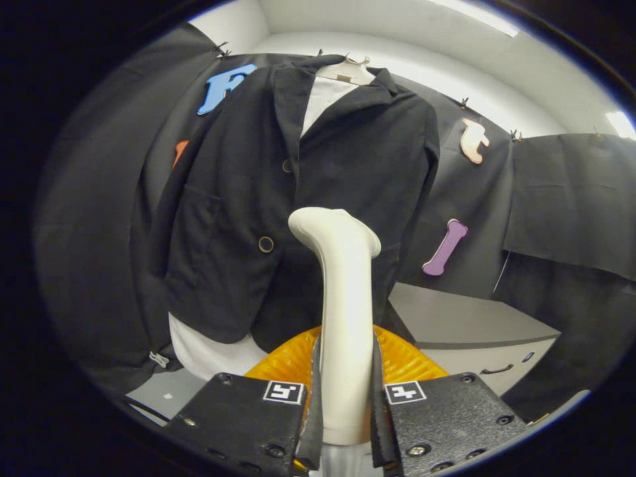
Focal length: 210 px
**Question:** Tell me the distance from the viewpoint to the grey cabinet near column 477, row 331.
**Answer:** 24.5 cm.

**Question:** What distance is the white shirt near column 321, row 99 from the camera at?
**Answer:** 29.8 cm.

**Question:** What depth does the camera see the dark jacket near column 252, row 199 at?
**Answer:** 28.7 cm.

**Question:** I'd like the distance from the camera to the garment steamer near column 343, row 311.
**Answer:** 11.1 cm.

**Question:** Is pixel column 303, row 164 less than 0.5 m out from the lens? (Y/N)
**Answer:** Y.

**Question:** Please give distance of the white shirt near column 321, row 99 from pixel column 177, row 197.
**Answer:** 31.0 cm.

